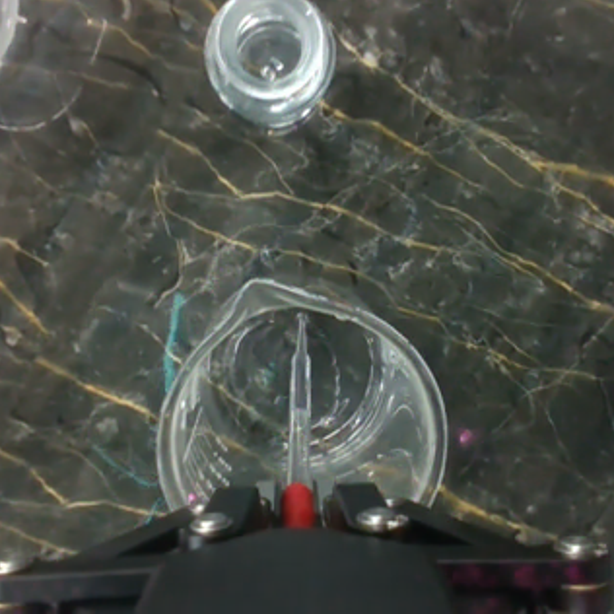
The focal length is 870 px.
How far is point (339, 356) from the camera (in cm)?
36.6
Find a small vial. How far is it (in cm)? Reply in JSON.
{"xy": [272, 86], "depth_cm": 28.7}
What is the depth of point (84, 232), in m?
0.359
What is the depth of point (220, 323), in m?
0.361
